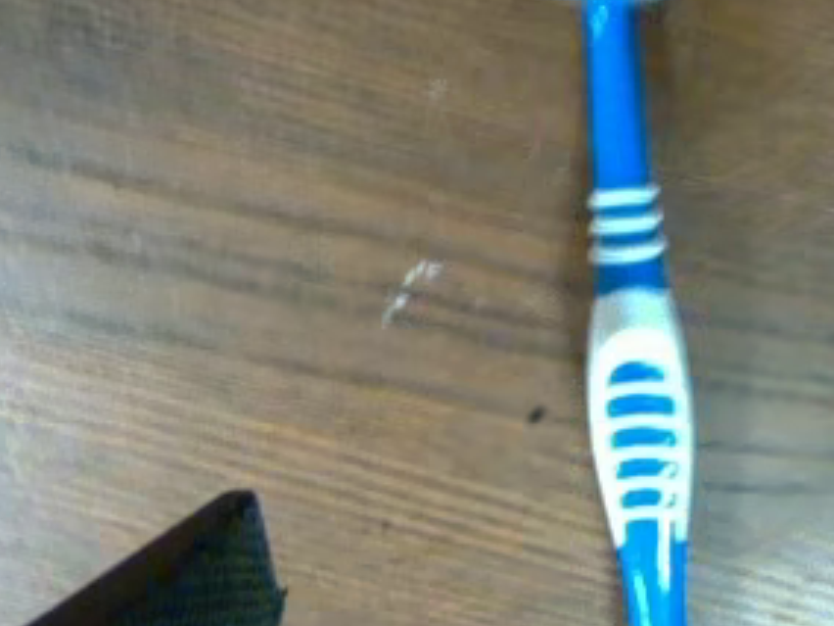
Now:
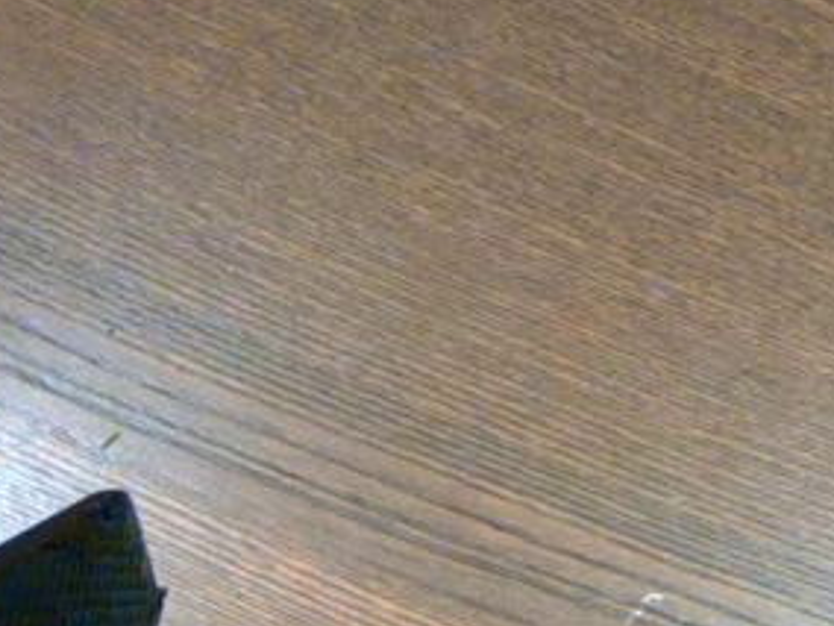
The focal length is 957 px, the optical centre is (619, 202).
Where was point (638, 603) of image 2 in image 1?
[399, 286]
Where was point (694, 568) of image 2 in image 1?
[483, 211]
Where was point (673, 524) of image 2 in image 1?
[443, 138]
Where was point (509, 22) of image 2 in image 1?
out of view
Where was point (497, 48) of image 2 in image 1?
out of view
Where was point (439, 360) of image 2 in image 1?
out of view
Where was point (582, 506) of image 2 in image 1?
[270, 124]
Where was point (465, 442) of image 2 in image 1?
[23, 24]
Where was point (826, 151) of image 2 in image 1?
out of view
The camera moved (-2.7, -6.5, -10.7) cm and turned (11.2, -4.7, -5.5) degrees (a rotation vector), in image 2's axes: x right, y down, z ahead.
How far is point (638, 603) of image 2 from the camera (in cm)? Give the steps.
Match in image 1: (399, 286)
Lens distortion: small
Corrected for the turn = (399, 286) rotated by (-11.2, 4.7, 5.5) degrees = (458, 459)
Parallax in x = 458 - 638 = -180 px
Pixels from centre = 458 - 619 = -161 px
Depth = (focal length * move right - pixels from centre * move ahead) / parallax = (957 * (-2.7) - (-161) * (-10.7)) / (-180) = (-2583.9 - 1722.7) / (-180) = -4306.6 / (-180) = 23.9 cm
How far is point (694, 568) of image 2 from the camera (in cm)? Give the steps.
Match in image 1: (483, 211)
Lens distortion: small
Corrected for the turn = (483, 211) rotated by (-11.2, 4.7, 5.5) degrees = (551, 390)
Parallax in y = 390 - 568 = -178 px
Pixels from centre = 390 - 202 = 188 px
Depth = (focal length * move down - pixels from centre * move ahead) / parallax = (957 * (-6.5) - 188 * (-10.7)) / (-178) = (-6220.5 - (-2011.6)) / (-178) = -4208.9 / (-178) = 23.6 cm
